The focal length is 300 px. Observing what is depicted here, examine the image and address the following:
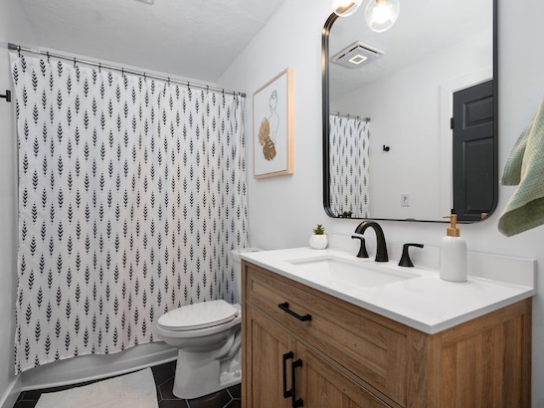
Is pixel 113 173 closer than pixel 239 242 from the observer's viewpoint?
Yes

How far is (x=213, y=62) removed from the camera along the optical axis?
2.63 metres

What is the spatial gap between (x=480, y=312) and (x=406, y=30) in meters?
1.07

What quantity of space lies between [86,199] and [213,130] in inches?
38.5

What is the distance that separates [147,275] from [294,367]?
1.38m

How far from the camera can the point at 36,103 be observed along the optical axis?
1.75 meters

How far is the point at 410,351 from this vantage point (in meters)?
0.62

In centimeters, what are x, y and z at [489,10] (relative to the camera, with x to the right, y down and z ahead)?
(66, -59, 90)

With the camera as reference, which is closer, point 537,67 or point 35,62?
point 537,67

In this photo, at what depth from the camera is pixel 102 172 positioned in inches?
74.9

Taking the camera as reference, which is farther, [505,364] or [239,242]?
[239,242]

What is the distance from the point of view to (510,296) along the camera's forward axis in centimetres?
75

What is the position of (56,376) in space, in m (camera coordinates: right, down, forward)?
(-1.33, 1.07, 1.83)

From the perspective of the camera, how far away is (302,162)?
5.62 feet

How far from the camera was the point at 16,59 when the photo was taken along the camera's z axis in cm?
168

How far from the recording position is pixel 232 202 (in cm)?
235

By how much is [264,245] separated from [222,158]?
2.44 ft

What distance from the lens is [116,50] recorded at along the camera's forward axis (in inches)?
94.7

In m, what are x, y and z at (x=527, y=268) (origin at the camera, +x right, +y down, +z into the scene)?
(0.71, 0.18, 0.81)

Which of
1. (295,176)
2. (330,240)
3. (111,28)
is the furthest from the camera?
(111,28)

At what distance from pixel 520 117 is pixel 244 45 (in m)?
2.04

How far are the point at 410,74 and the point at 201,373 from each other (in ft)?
6.13

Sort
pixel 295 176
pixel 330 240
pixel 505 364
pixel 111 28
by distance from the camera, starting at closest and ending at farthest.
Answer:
pixel 505 364 → pixel 330 240 → pixel 295 176 → pixel 111 28
